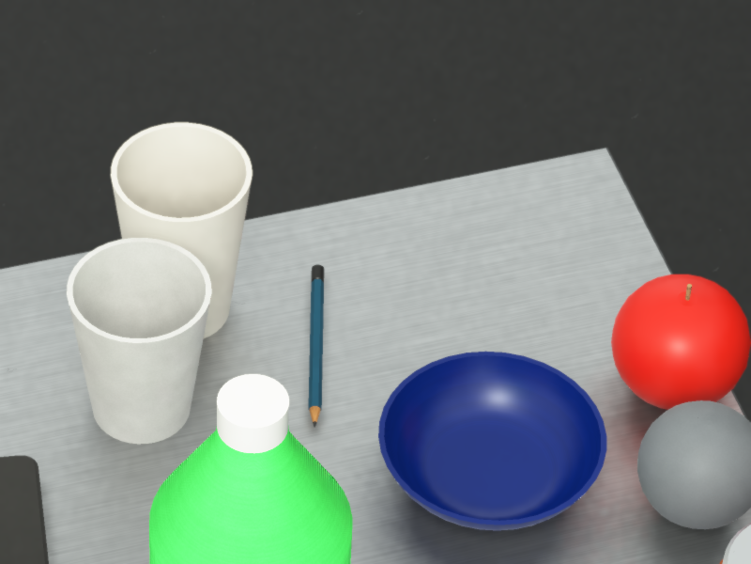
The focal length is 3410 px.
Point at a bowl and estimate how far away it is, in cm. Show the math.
Location: (492, 440)
Edges: (379, 441), (605, 441)
Span in pixels = 605 - 379 = 226 px
Actual span ≈ 11.8 cm
Distance from the camera = focal length * actual span / span in pixels = 3410 * 11.8 / 226 = 178.0 cm
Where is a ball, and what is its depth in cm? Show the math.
Location: (697, 464)
Edges: (694, 401), (694, 528)
Span in pixels = 528 - 401 = 127 px
Actual span ≈ 6.5 cm
Distance from the camera = focal length * actual span / span in pixels = 3410 * 6.5 / 127 = 174.5 cm
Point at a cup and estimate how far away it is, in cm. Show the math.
Location: (187, 199)
Edges: (119, 217), (240, 238)
Span in pixels = sqrt((240 - 119)^2 + (238 - 217)^2) = 123 px
Actual span ≈ 6.6 cm
Distance from the camera = focal length * actual span / span in pixels = 3410 * 6.6 / 123 = 183.0 cm
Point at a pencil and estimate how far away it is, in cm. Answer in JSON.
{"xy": [316, 342], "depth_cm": 185.4}
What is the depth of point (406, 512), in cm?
178.2
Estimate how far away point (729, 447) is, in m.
1.739
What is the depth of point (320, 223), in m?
1.926
